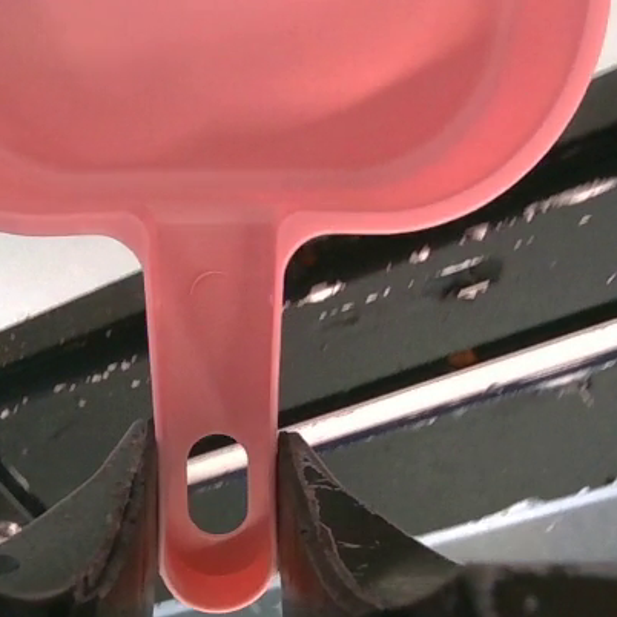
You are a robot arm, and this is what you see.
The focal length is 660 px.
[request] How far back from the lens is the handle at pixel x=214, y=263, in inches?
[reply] Approximately 4.9 in.
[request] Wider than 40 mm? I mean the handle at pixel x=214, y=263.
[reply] no
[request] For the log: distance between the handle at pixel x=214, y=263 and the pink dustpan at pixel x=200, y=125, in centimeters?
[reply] About 3.8 cm, straight-line.
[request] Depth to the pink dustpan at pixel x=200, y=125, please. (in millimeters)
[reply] Its depth is about 143 mm.
